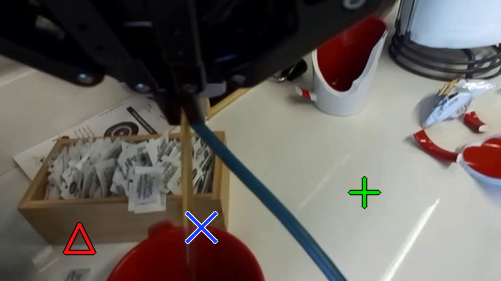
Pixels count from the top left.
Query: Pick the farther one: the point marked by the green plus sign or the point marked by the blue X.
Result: the point marked by the green plus sign
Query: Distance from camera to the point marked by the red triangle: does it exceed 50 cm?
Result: no
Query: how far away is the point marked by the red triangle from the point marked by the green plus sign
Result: roughly 28.6 cm
